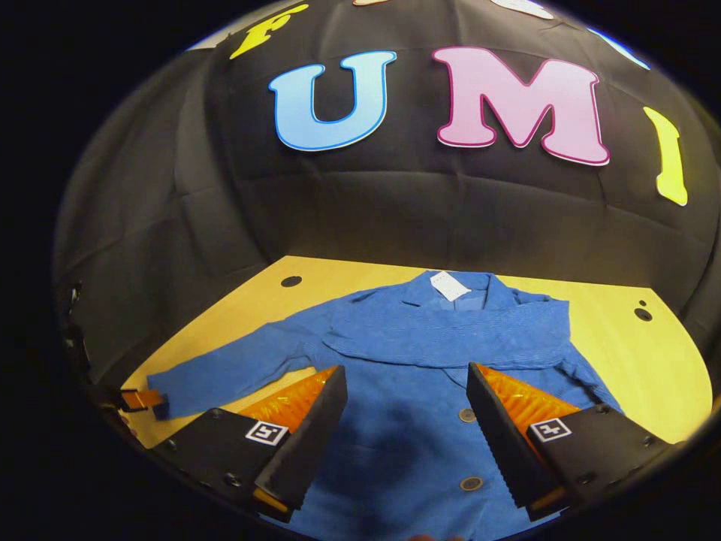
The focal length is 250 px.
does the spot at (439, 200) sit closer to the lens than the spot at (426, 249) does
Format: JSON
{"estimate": true}
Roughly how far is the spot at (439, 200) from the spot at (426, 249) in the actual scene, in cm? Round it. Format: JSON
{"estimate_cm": 14}
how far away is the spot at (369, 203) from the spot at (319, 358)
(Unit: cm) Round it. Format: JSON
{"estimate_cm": 38}
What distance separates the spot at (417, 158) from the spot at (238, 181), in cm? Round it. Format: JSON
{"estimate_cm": 51}
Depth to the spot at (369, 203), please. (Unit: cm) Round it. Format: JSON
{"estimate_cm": 53}
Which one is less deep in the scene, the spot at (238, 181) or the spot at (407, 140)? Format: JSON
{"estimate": "spot at (407, 140)"}
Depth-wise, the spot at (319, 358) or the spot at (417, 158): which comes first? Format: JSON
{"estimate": "spot at (319, 358)"}
